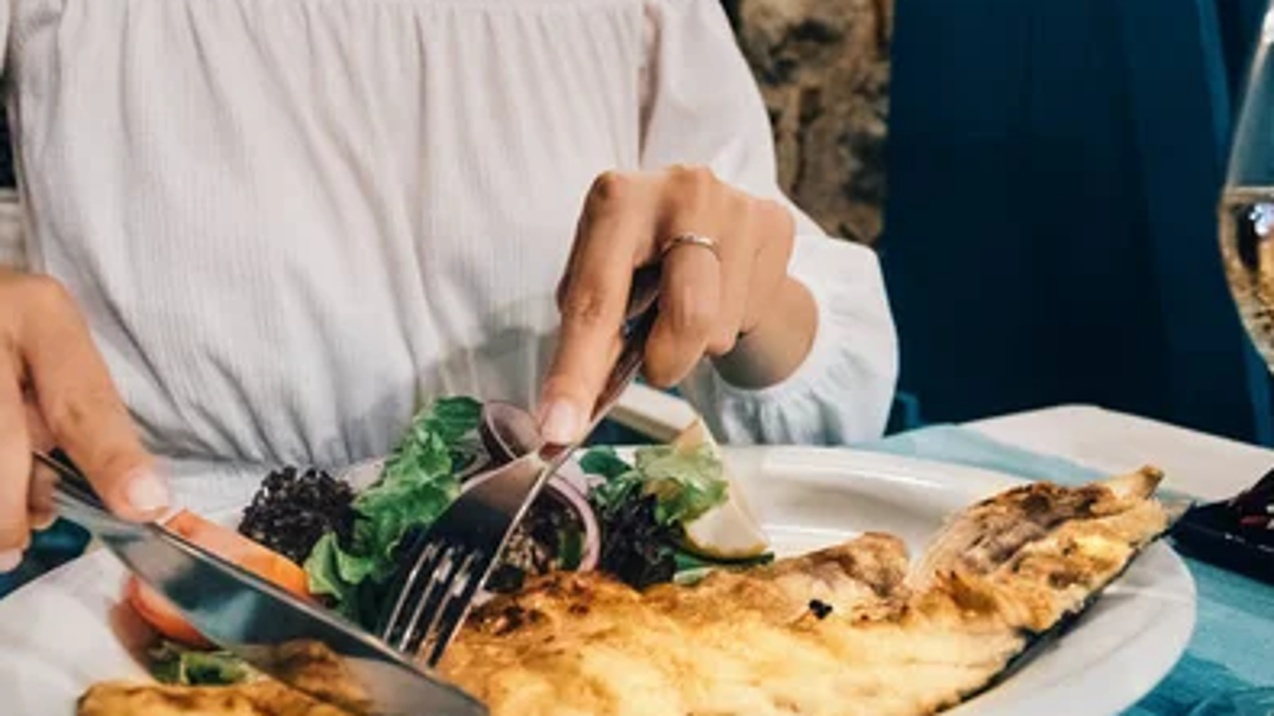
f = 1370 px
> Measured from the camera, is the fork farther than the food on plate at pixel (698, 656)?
yes
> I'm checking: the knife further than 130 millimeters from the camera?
yes
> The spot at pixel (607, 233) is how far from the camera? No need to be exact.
From where the picture was taken, the spot at pixel (607, 233) is about 507 millimeters away.
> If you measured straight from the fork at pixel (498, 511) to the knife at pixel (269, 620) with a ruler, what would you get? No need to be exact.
In the real scene, the fork at pixel (498, 511) and the knife at pixel (269, 620) are separated by 101 millimeters, point to point.
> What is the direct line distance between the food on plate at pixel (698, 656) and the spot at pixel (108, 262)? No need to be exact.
The 3D distance between the food on plate at pixel (698, 656) and the spot at pixel (108, 262) comes to 505 millimeters.
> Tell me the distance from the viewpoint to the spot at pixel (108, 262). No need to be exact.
The spot at pixel (108, 262) appears at a camera distance of 699 millimeters.
